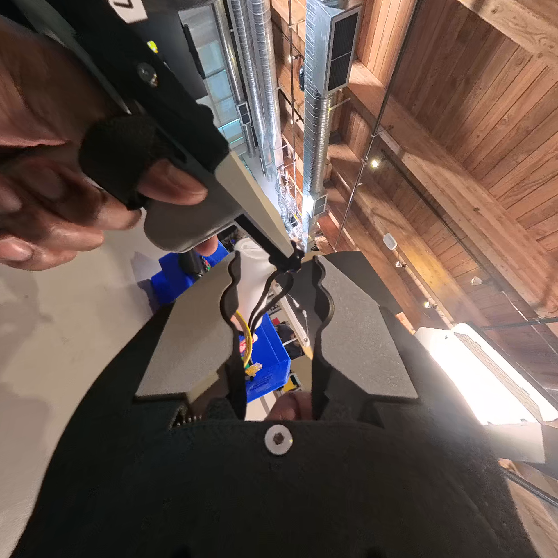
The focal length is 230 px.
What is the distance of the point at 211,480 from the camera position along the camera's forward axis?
44 millimetres

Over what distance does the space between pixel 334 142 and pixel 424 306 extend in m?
3.443

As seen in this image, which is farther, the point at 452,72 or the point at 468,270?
the point at 468,270

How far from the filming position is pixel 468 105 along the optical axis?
2.185 meters

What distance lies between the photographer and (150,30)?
4.062 meters

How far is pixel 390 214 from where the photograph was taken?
12.402 ft

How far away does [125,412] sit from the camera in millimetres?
58

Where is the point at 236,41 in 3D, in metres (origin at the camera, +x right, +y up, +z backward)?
(-0.831, 4.657, -4.600)

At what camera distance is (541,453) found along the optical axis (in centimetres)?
40.9

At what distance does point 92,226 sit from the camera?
0.121 metres

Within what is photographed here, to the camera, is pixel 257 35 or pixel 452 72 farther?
pixel 257 35

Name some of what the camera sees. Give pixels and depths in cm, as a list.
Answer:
- white bottle [252, 271]: 38.2 cm

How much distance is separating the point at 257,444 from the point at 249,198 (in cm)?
10.1

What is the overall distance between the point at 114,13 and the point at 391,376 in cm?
15.1

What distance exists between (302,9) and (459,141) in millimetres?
3099

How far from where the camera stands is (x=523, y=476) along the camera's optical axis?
341.5 centimetres

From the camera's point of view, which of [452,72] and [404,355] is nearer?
[404,355]

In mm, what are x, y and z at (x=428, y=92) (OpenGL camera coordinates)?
(1575, 1959, -2461)
